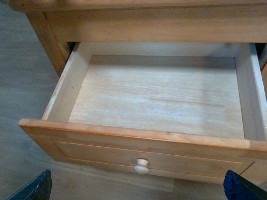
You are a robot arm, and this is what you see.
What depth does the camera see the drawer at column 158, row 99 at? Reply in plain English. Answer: The drawer at column 158, row 99 has a depth from the camera of 420 mm.
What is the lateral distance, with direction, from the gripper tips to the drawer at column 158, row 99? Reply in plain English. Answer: The left-right offset of the drawer at column 158, row 99 with respect to the end effector is 75 mm right.
